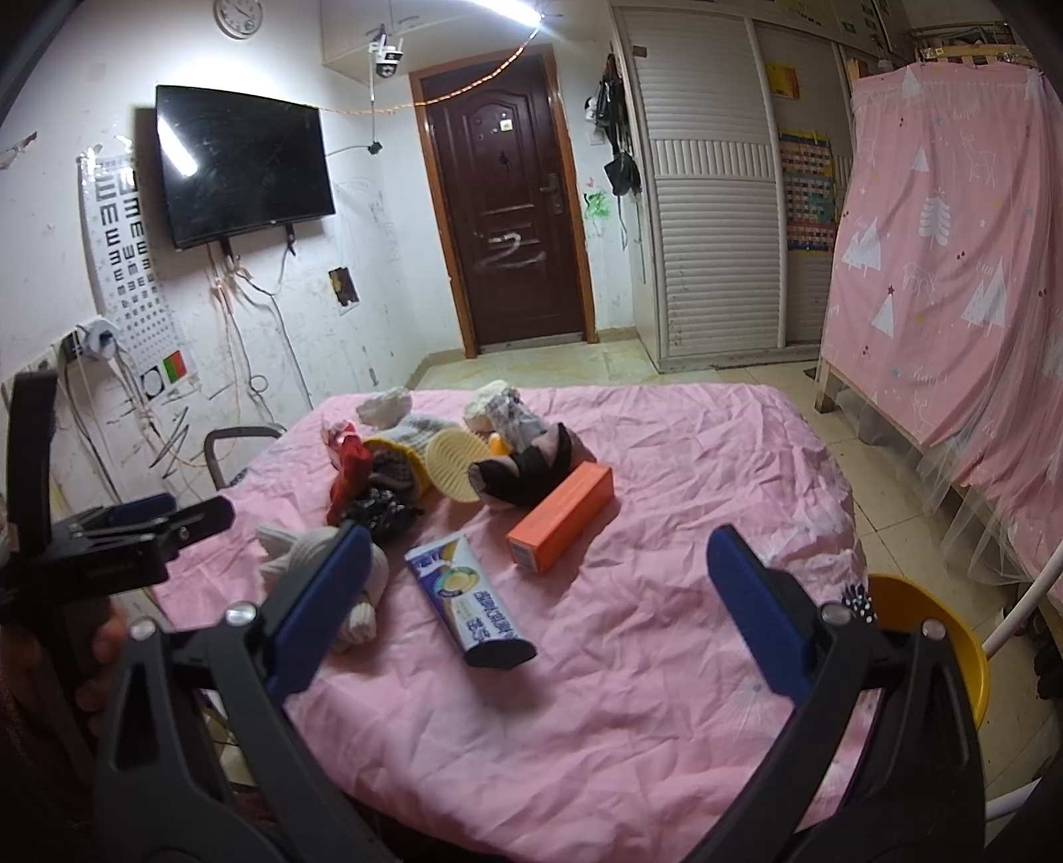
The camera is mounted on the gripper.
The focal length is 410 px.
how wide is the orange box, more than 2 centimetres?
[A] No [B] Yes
B
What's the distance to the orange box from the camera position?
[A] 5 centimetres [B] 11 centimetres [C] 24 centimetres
C
